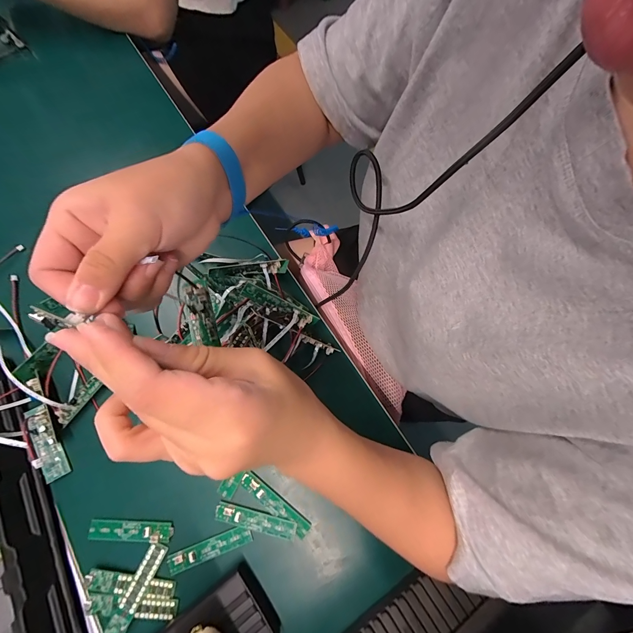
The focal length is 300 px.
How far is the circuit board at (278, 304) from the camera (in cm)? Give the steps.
Endpoints: (241, 286), (318, 320)
Actual span ≈ 8.7 cm
Span in the image = sqrt((318 - 241)^2 + (320 - 286)^2) = 84 px
Depth = focal length * actual span / span in the image = 300 * 8.7 / 84 = 31.1 cm
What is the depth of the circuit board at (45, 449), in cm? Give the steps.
Endpoints: (31, 409), (59, 479)
Actual span ≈ 8.2 cm
Span in the image = sqrt((59 - 31)^2 + (479 - 409)^2) = 75 px
Depth = focal length * actual span / span in the image = 300 * 8.2 / 75 = 32.8 cm
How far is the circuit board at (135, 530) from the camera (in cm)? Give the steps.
Endpoints: (88, 530), (174, 533)
Actual span ≈ 8.9 cm
Span in the image = sqrt((174 - 88)^2 + (533 - 530)^2) = 86 px
Depth = focal length * actual span / span in the image = 300 * 8.9 / 86 = 31.0 cm
